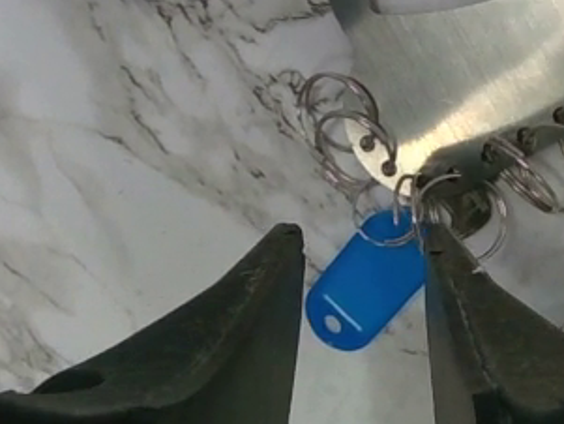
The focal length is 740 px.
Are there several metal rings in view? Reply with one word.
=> Yes
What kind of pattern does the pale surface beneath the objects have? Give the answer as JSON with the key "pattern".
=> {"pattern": "marble veining"}
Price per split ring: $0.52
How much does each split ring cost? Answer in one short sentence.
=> Each split ring costs $0.52.
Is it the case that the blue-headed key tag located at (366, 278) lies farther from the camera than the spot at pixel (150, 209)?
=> No.
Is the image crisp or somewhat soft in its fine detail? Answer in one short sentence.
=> The image is somewhat soft in its fine detail.
